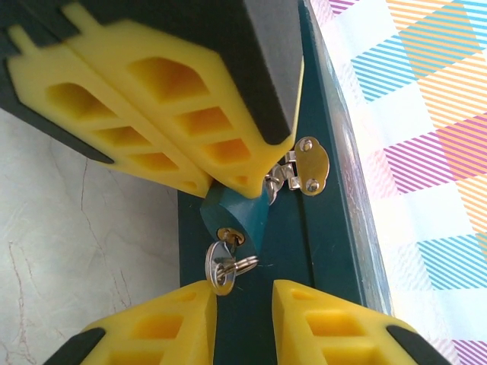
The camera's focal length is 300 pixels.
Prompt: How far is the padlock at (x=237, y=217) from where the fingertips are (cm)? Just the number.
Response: 2.7

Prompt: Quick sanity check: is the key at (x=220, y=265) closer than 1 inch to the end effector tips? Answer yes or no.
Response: Yes.

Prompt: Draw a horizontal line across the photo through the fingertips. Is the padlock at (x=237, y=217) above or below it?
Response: Above.

